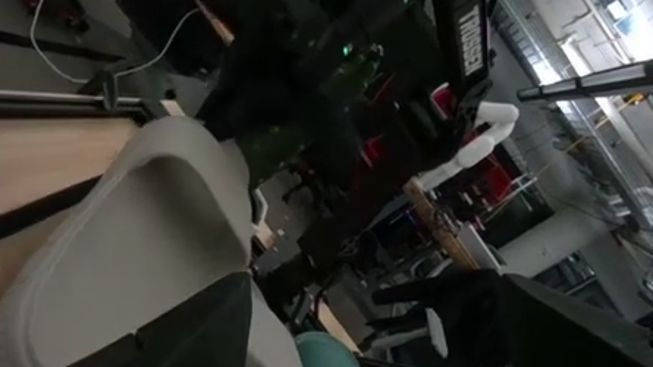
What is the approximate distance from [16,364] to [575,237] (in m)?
5.524

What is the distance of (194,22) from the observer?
246.5cm

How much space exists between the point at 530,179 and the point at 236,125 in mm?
5178

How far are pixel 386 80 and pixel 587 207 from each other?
515.3cm

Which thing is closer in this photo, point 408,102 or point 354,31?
point 354,31

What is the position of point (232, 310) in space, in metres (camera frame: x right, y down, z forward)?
(-0.018, 0.024, 0.089)

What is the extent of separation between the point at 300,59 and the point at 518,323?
0.921 feet

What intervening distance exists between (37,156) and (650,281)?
5.739 metres

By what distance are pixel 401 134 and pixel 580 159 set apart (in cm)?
504.4

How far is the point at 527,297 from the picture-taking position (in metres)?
0.090

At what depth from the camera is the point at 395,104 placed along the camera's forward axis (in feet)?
1.948

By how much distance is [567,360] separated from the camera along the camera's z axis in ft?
0.254

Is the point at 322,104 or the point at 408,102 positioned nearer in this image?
the point at 322,104

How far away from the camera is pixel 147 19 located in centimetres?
261.9

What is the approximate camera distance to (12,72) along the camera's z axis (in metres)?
2.142

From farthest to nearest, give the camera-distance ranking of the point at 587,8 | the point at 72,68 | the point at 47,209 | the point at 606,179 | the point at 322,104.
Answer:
the point at 606,179, the point at 587,8, the point at 72,68, the point at 47,209, the point at 322,104

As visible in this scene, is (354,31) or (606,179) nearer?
(354,31)

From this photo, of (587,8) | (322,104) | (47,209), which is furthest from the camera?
(587,8)

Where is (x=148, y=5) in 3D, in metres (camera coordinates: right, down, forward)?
(-0.948, -0.949, 2.613)

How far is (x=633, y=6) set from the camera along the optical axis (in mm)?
3617

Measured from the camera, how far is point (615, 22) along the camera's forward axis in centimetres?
381.4

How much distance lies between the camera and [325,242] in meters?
0.720

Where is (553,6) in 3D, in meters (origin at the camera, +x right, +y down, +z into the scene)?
(2.047, -1.583, 4.338)
